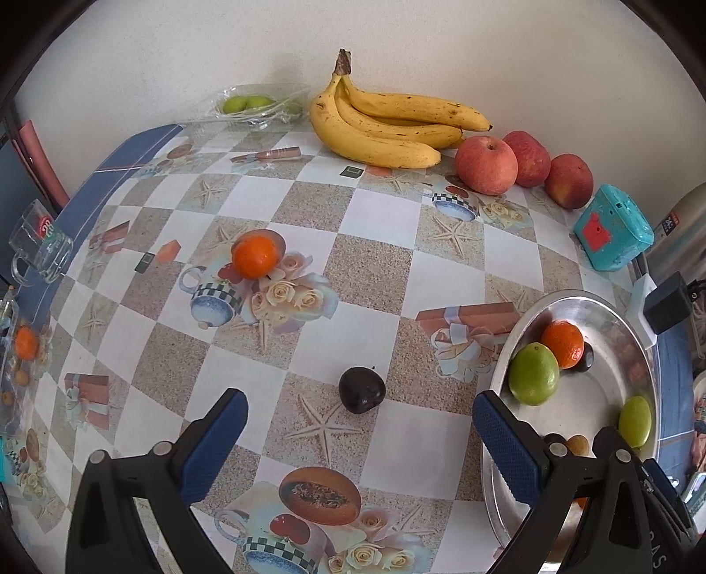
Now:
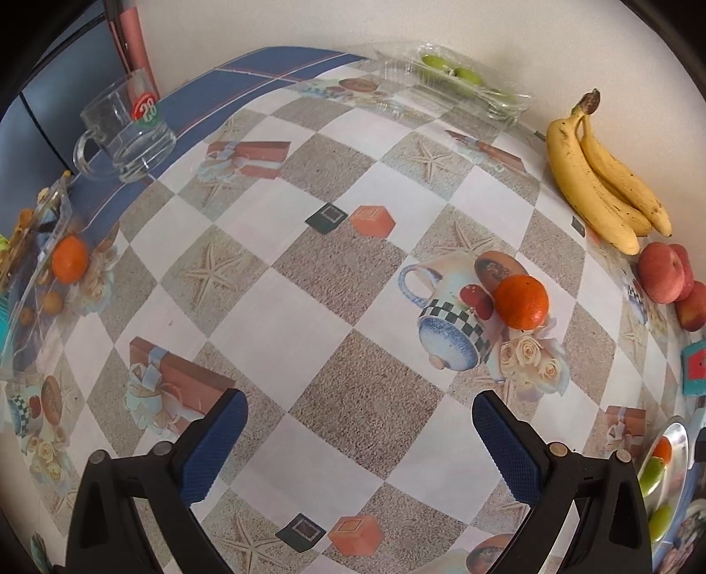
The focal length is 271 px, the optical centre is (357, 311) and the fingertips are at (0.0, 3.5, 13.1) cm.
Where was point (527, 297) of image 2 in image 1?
[243, 252]
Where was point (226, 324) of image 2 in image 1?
[102, 345]
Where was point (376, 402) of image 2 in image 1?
[169, 362]
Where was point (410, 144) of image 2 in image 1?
[195, 186]
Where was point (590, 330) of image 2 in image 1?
[361, 250]
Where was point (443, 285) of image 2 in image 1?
[206, 273]
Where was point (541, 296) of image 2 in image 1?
[259, 245]
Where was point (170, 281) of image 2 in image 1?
[77, 334]
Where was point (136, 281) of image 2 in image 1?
[63, 342]
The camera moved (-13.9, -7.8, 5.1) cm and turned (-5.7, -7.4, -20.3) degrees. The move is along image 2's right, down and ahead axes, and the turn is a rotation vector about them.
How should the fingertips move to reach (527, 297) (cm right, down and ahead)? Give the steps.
Match in image 1: (243, 252)
Lens distortion: too large to triangulate
Depth ≈ 13.9 cm
Right of the camera ≈ 10.1 cm
Down from the camera ≈ -0.8 cm
From the fingertips = (right, down, depth) - fingertips = (10.1, -0.8, 13.9) - (0.0, 3.5, 13.1) = (10.1, -4.3, 0.8) cm
Between the fingers? no
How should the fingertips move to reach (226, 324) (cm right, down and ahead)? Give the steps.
Match in image 1: (102, 345)
Lens distortion: too large to triangulate
Depth ≈ 15.4 cm
Right of the camera ≈ -8.1 cm
Down from the camera ≈ 0.8 cm
From the fingertips = (right, down, depth) - fingertips = (-8.1, 0.8, 15.4) - (0.0, 3.5, 13.1) = (-8.1, -2.7, 2.3) cm
Between the fingers? no
